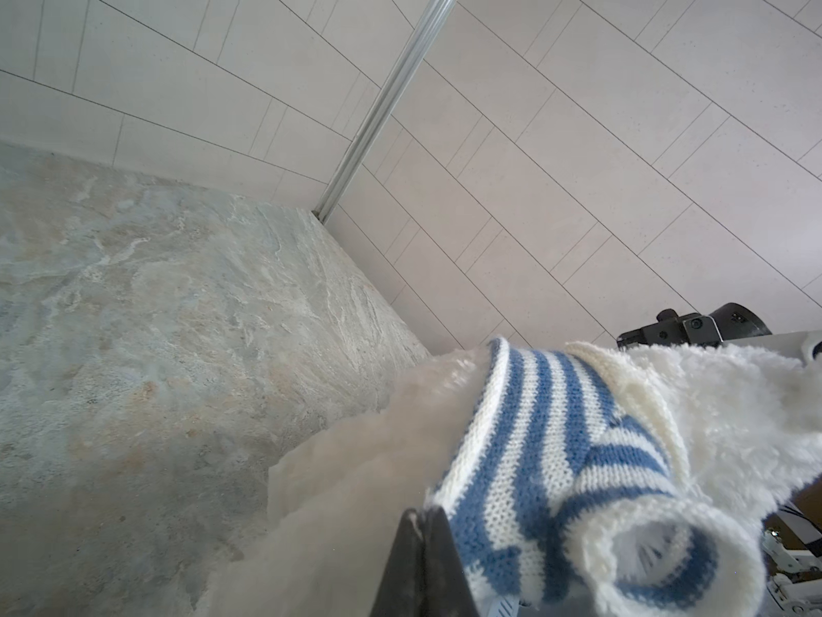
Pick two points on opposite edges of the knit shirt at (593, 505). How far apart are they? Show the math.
Actual size ≈ 7.5 cm
Edge pixels: (458, 450), (719, 557)
Size in pixels = √((719 − 458)² + (557 − 450)²) = 282 px
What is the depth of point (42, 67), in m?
0.438
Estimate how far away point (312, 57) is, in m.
0.663
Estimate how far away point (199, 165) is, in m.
0.654
